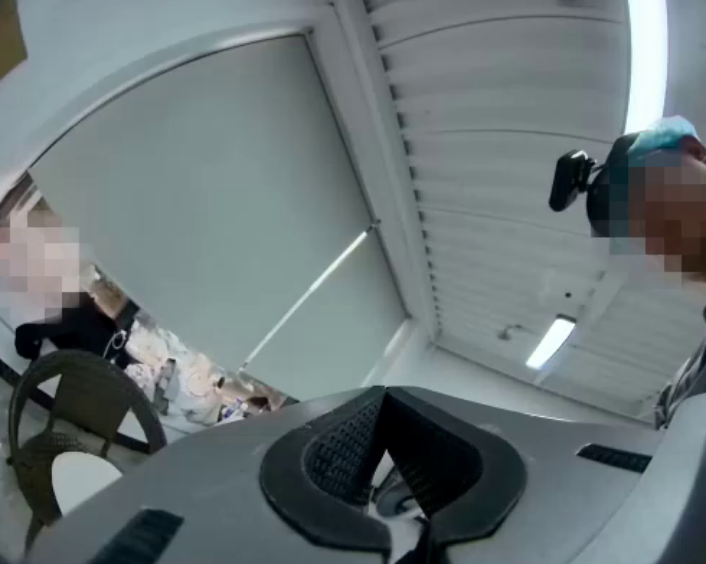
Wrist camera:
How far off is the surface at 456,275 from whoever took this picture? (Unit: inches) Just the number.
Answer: 94.9
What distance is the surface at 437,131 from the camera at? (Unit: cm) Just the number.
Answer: 137.7
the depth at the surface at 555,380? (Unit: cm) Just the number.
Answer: 231.6
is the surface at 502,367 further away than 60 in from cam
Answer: yes
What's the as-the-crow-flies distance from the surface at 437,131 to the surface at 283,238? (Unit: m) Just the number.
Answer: 1.391
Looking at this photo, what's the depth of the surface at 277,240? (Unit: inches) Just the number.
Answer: 57.7
